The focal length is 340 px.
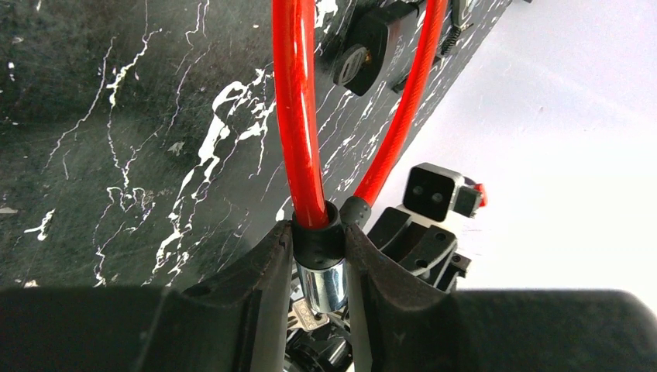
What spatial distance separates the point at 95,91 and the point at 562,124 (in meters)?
0.694

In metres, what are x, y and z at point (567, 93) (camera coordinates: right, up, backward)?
(0.430, 0.168, -0.581)

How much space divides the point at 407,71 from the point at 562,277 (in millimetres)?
503

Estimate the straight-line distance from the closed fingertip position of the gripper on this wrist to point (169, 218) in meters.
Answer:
0.100

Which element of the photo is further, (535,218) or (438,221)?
(535,218)

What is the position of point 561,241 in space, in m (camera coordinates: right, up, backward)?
(0.432, -0.094, -0.599)

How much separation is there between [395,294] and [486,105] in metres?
0.656

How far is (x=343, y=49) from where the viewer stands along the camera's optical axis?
0.760 feet

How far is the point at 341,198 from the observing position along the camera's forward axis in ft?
1.602

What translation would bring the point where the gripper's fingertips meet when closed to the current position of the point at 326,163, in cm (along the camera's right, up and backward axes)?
(0.7, 4.5, -20.0)

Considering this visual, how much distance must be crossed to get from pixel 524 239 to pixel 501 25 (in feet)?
1.308

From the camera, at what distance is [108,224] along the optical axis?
16.1cm

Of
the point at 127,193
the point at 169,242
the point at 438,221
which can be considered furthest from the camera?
the point at 438,221

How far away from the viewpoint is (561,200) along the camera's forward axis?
23.41 inches

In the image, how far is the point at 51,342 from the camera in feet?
0.100

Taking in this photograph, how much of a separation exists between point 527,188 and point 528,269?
0.496ft

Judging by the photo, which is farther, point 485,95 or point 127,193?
point 485,95

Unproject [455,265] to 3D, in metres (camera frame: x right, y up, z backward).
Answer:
(0.102, -0.058, -0.255)

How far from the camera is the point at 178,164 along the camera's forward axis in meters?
0.174

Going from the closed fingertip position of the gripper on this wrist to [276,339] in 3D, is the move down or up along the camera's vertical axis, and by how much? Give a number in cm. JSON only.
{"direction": "down", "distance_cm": 3.0}

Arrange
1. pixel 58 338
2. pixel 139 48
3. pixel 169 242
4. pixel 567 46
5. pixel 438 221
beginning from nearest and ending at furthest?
pixel 58 338 < pixel 139 48 < pixel 169 242 < pixel 438 221 < pixel 567 46

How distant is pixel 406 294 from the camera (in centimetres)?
7.2

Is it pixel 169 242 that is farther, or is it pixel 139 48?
pixel 169 242

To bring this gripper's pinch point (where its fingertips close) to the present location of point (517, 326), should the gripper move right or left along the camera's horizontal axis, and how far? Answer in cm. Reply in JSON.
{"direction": "right", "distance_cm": 2.1}

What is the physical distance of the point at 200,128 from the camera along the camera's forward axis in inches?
6.69

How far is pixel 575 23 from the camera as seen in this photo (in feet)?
1.875

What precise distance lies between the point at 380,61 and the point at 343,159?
173 mm
